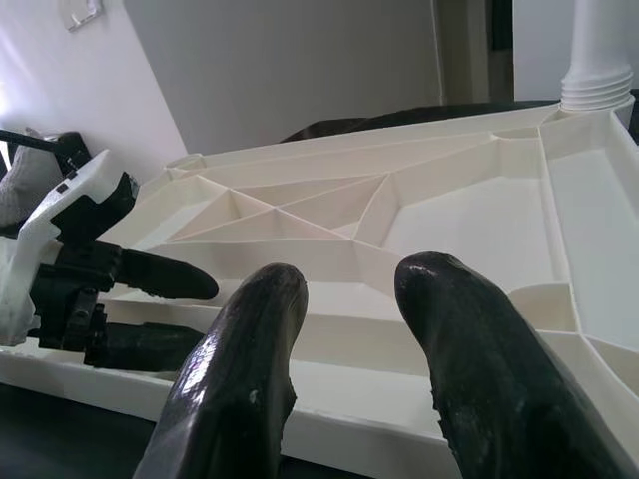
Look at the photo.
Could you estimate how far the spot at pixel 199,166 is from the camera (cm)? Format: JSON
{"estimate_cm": 45.0}
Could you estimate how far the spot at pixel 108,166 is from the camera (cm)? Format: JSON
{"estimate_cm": 20.3}
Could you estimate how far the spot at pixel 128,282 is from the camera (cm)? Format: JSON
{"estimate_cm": 25.9}
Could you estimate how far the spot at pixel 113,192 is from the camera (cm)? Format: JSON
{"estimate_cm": 20.0}
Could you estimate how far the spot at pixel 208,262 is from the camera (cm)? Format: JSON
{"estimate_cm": 29.2}
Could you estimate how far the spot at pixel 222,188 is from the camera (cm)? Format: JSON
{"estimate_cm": 41.0}
